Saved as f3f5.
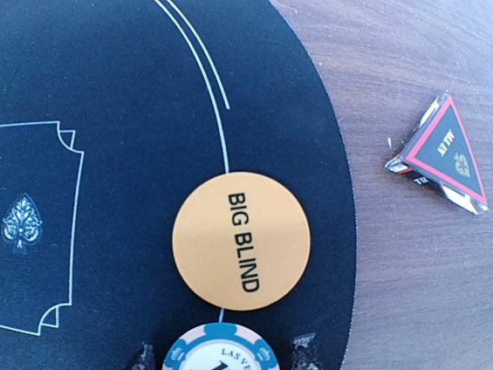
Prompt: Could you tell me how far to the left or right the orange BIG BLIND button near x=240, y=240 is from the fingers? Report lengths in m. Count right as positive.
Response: 0.006

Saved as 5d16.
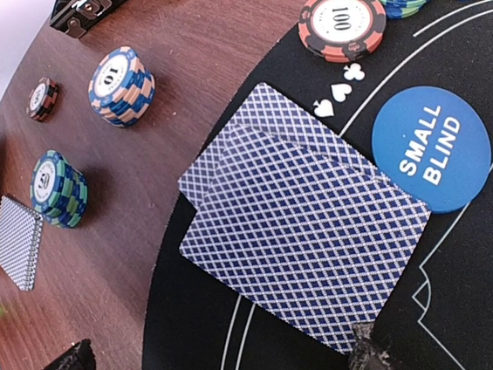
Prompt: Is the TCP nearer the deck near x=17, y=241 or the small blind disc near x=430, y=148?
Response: small blind disc

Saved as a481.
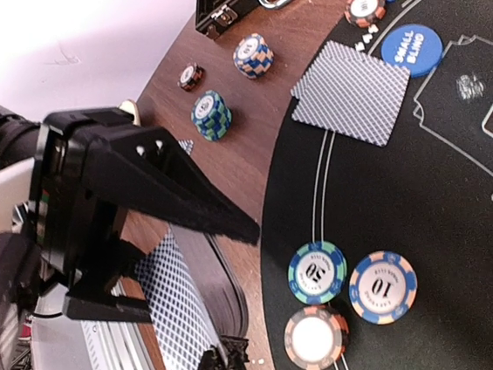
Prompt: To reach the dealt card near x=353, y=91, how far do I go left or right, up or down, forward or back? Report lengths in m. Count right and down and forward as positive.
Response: (0.099, -0.086, 0.149)

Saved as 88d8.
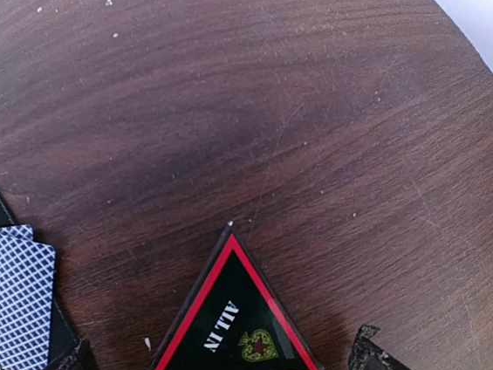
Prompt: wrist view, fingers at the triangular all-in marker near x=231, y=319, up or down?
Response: up

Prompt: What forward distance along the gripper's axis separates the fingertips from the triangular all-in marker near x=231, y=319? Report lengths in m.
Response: 0.008

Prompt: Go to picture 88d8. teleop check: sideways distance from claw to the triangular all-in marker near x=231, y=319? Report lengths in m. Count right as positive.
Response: 0.003

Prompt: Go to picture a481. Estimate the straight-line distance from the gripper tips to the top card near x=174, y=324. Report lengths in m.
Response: 0.037

